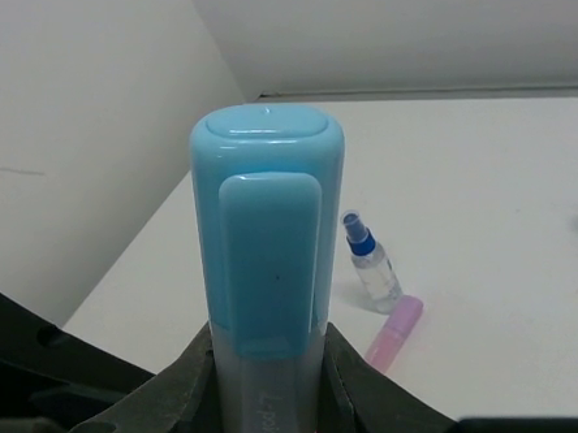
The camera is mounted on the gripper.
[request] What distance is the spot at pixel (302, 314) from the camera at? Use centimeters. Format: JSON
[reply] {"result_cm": 10}
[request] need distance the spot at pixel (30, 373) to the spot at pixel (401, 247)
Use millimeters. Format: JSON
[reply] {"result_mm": 467}
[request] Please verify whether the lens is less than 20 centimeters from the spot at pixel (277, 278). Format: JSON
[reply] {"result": true}
